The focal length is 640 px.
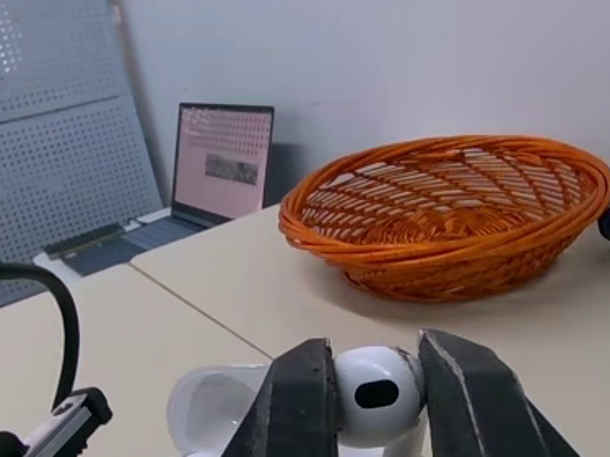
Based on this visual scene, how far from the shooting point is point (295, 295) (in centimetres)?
58.7

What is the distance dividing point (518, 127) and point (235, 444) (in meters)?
0.713

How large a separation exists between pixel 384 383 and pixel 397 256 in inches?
15.48

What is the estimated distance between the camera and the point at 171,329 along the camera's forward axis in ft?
1.841

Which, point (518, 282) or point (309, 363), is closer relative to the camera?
point (309, 363)

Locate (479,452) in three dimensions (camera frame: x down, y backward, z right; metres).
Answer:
(0.024, -0.065, 0.019)

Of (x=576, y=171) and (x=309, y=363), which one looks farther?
(x=576, y=171)

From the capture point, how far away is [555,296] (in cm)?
51.7

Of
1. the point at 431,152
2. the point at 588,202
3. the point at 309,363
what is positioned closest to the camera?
the point at 309,363

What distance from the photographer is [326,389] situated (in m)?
0.075

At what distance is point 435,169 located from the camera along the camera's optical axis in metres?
0.705

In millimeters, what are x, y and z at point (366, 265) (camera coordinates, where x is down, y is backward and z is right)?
(30, -497, 49)

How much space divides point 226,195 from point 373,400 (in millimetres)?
1030

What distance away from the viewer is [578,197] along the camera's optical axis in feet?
1.913

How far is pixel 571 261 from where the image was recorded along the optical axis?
573 mm

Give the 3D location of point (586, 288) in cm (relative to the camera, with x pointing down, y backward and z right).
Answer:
(5.1, -52.5, 23.9)

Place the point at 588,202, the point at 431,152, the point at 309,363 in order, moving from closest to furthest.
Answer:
the point at 309,363, the point at 588,202, the point at 431,152

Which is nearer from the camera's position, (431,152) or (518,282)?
(518,282)

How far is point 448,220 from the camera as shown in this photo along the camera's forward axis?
0.658 meters

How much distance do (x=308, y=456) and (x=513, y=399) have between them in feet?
0.085

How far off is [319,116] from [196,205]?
12.28 inches

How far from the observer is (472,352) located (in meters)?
0.087

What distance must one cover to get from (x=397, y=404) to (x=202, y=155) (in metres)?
1.126
